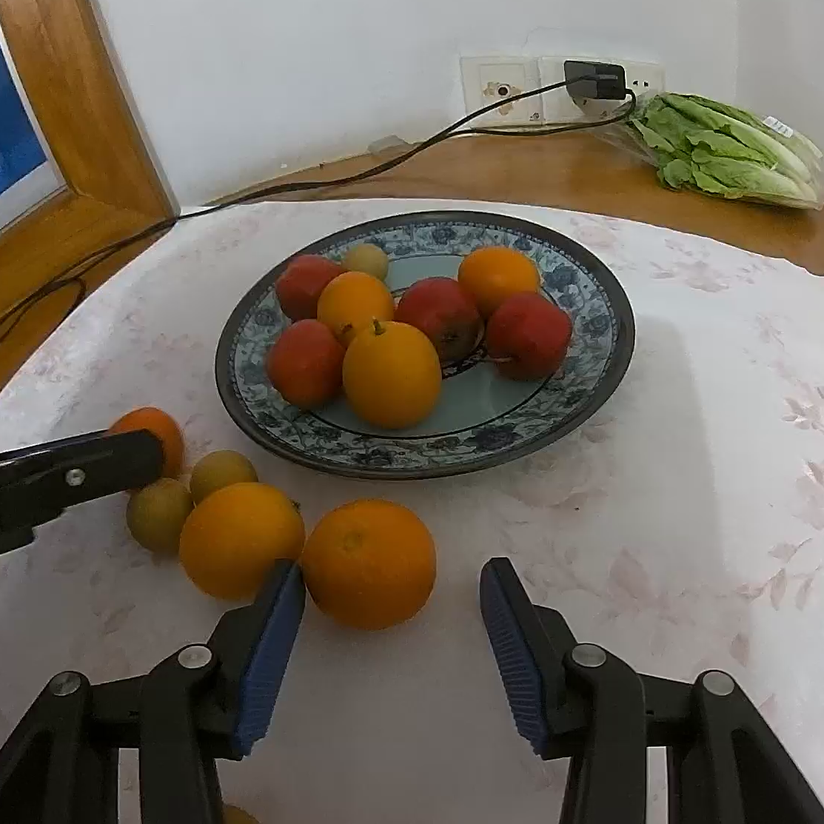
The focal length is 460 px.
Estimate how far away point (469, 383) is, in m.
0.169
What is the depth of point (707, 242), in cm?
21.8
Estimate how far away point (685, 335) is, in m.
0.171
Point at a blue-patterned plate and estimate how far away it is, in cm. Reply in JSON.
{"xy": [486, 420], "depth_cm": 15.5}
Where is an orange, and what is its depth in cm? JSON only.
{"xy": [366, 561], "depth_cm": 10.8}
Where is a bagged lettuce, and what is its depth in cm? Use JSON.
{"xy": [711, 146], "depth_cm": 24.7}
